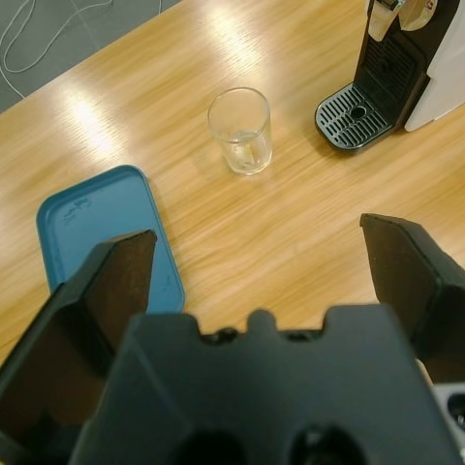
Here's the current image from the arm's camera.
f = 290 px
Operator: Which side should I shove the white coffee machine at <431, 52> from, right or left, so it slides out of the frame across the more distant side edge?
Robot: right
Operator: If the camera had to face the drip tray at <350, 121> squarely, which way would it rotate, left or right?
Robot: right
